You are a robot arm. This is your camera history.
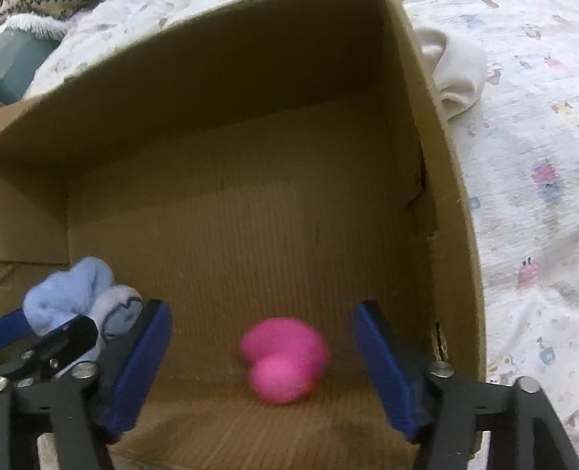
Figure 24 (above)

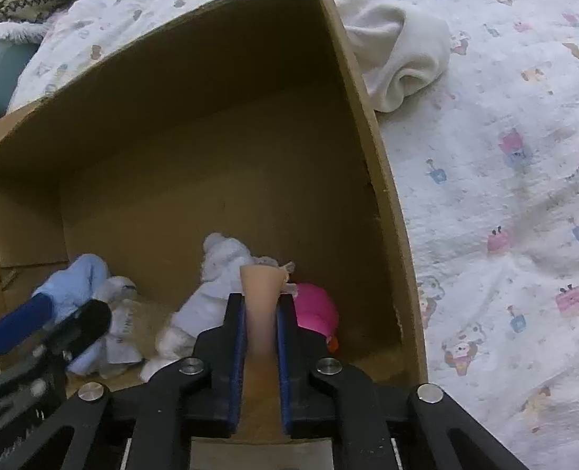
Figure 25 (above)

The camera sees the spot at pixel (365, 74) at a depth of 20.7 cm.
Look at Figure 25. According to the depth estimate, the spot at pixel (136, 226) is 23.5 cm from the camera.
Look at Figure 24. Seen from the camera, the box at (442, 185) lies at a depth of 9.9 cm.
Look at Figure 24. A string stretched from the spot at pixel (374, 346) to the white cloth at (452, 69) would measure 18.2 cm.
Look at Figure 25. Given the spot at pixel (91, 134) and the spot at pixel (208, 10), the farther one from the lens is the spot at pixel (91, 134).
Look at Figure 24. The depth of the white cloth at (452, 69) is 17.4 cm.
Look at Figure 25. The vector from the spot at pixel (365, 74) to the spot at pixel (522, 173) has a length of 13.3 cm.
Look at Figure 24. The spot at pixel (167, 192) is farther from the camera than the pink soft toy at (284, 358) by 6.6 cm.
